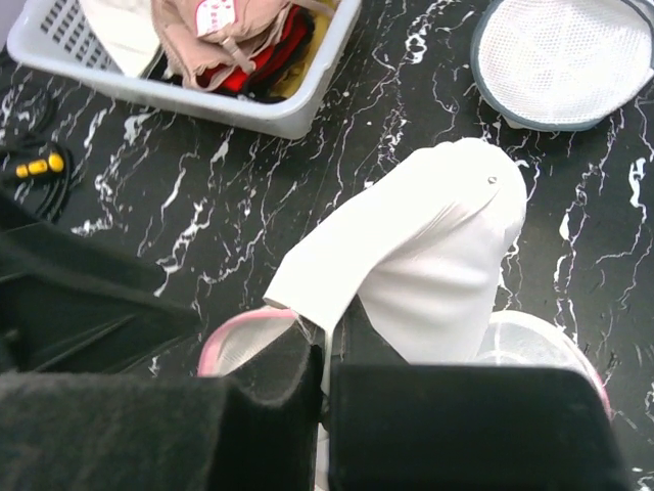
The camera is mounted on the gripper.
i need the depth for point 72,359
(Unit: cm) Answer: ~19.6 centimeters
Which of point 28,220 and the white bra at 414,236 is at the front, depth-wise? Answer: The white bra at 414,236
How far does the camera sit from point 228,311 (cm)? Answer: ~44.4 centimeters
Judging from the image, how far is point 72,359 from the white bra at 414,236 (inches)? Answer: ~6.2 inches
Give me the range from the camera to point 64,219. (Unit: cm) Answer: ~52.3 centimeters
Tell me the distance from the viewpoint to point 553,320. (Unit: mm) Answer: ~376 millimeters
